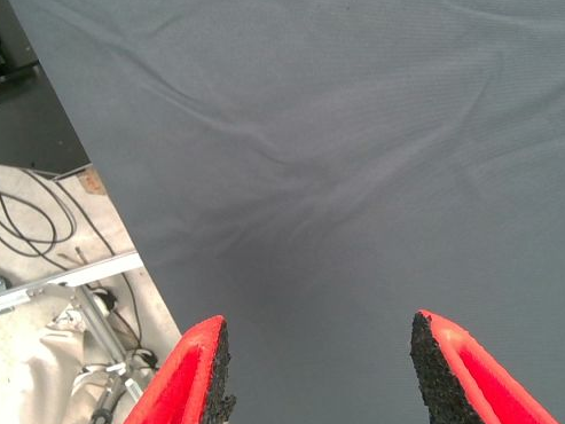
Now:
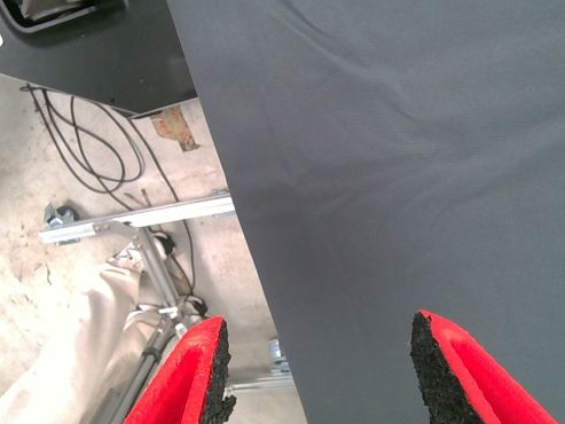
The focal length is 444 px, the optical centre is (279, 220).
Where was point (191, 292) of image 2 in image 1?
[139, 345]
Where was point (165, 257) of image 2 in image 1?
[107, 313]
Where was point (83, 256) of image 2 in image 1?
[19, 324]
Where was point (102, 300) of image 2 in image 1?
[45, 367]
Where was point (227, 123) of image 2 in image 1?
[120, 183]
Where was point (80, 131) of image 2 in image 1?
[4, 197]
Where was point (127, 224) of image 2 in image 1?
[63, 284]
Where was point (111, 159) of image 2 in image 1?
[40, 222]
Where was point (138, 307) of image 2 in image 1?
[84, 369]
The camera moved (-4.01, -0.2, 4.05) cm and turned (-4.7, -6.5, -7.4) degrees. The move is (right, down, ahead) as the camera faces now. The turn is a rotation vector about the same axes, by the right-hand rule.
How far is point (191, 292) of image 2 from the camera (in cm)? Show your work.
In image 1: (139, 345)
Lens distortion: small
Corrected for the turn = (139, 345) rotated by (4.7, 6.5, 7.4) degrees = (183, 289)
Shift in x = 183 - 191 = -8 px, too small to triangulate
Depth by eye ~ 151.2 cm
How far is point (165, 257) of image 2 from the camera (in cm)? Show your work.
In image 1: (107, 313)
Lens distortion: small
Corrected for the turn = (107, 313) rotated by (4.7, 6.5, 7.4) degrees = (157, 254)
Shift in x = 157 - 165 = -8 px, too small to triangulate
Depth by eye ~ 139.5 cm
